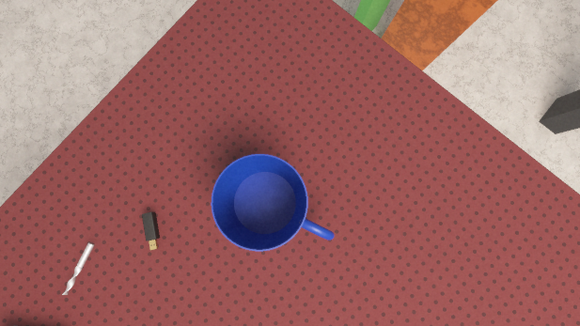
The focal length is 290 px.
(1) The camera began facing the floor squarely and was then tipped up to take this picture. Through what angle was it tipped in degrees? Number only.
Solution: 9
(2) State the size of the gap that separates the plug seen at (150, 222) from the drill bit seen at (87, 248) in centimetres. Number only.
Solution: 6.8
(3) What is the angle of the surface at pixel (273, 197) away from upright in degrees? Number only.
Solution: 90
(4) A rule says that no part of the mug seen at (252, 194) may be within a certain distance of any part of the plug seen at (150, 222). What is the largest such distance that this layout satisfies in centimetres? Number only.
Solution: 9.8
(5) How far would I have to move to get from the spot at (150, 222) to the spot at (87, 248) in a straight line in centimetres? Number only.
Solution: 8.6
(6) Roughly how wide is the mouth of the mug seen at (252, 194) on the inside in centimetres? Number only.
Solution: 8.8
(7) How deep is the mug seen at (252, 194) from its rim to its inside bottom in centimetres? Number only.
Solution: 10.2
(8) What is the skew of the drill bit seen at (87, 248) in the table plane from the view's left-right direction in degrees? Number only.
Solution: 65
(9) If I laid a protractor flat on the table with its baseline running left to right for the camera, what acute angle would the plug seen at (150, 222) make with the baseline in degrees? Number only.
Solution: 77
